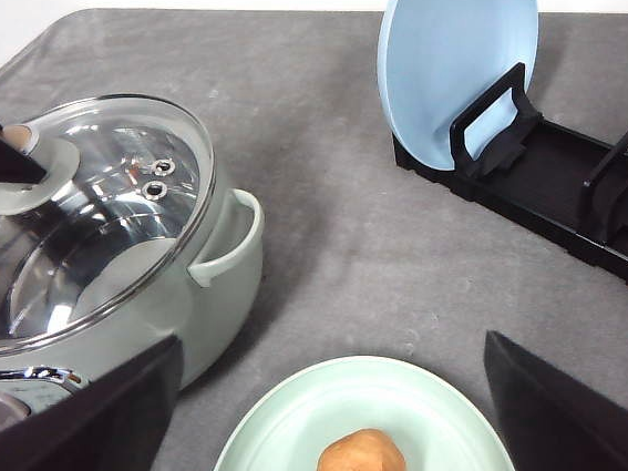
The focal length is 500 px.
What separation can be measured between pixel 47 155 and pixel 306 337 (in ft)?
0.769

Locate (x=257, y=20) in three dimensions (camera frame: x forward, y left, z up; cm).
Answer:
(77.4, 8.7, 33.1)

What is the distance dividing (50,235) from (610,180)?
509 millimetres

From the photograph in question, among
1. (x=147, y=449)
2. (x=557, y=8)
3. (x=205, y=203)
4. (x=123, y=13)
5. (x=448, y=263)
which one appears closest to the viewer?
(x=147, y=449)

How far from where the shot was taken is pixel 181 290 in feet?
1.111

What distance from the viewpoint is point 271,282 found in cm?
46.2

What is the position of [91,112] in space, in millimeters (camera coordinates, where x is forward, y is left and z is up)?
(437, 190, 105)

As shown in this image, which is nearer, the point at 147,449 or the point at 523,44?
the point at 147,449

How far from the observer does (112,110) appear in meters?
0.436

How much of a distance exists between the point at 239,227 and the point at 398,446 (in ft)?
0.627

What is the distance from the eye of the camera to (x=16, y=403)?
0.339 metres

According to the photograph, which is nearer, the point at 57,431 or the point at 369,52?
the point at 57,431

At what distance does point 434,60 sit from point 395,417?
11.81 inches

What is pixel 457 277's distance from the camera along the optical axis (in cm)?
42.2

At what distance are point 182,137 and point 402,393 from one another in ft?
0.869

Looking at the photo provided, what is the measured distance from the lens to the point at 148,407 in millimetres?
105

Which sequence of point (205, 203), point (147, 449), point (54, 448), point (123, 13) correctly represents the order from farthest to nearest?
point (123, 13) → point (205, 203) → point (147, 449) → point (54, 448)

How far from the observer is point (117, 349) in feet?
1.086

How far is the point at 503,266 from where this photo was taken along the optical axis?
0.419 meters

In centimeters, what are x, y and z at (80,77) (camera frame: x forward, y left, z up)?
(77.8, 35.4, 24.1)

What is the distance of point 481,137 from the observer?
1.579 feet

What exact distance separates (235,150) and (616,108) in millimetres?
412
